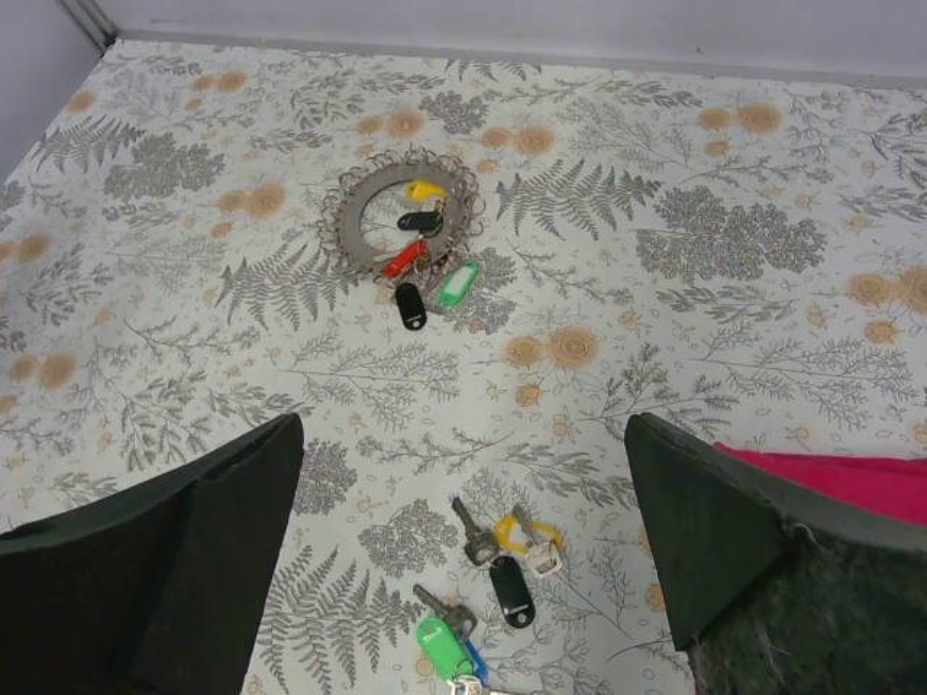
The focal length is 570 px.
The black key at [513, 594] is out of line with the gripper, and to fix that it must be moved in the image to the left.
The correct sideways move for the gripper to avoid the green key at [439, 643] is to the right.
